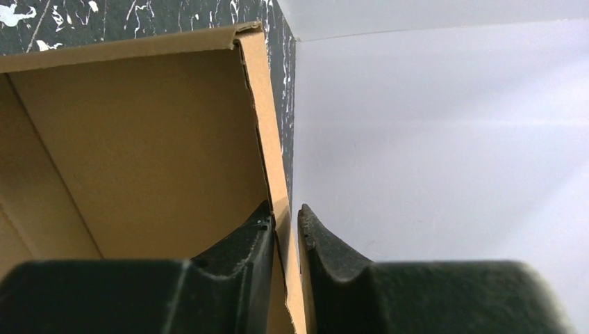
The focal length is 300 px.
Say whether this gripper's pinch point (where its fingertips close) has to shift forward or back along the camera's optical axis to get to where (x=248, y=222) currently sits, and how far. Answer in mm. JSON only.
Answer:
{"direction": "back", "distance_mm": 40}

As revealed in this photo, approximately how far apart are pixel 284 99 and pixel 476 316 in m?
0.667

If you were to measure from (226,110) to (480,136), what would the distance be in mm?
765

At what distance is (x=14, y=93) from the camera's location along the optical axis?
13.5cm

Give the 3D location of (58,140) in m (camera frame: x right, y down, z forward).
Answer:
(-0.112, -0.014, 0.144)

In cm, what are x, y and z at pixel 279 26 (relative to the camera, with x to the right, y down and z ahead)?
(-2.0, -30.1, 63.2)

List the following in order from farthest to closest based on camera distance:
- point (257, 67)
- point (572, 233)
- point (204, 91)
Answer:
point (572, 233) > point (204, 91) > point (257, 67)

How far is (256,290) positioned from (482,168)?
78.6 centimetres

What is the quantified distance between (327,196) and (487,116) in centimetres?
42.9

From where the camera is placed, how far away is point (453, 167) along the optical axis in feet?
2.376

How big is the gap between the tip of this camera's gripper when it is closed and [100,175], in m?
0.094

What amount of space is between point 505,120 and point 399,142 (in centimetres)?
24.6

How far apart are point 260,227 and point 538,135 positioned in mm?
827

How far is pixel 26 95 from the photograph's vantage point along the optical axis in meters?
0.134

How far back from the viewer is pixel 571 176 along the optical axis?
2.168 ft

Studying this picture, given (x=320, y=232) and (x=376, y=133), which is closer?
(x=320, y=232)

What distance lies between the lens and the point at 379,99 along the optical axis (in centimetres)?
77.1

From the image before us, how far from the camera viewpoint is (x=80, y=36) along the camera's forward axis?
0.591 ft

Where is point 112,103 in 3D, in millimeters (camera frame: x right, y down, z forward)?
(-77, -29, 129)

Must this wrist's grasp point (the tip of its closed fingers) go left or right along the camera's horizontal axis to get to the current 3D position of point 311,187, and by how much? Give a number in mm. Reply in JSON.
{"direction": "right", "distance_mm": 62}

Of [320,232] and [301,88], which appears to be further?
[301,88]

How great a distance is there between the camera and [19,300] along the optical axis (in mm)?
31

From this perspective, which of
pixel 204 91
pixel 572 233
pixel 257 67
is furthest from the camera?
pixel 572 233

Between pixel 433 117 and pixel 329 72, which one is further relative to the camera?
pixel 329 72

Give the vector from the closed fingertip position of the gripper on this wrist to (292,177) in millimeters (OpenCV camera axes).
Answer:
(12, 1, 653)

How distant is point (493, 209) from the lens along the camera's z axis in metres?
0.700

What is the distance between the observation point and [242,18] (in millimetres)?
430
